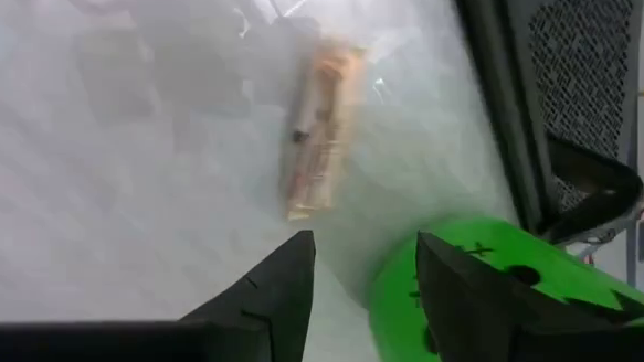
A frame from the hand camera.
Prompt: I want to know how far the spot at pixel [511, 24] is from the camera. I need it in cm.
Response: 16.6 cm

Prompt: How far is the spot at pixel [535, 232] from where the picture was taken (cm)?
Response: 24.8 cm

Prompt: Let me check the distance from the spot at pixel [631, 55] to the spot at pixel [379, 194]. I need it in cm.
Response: 67.4 cm

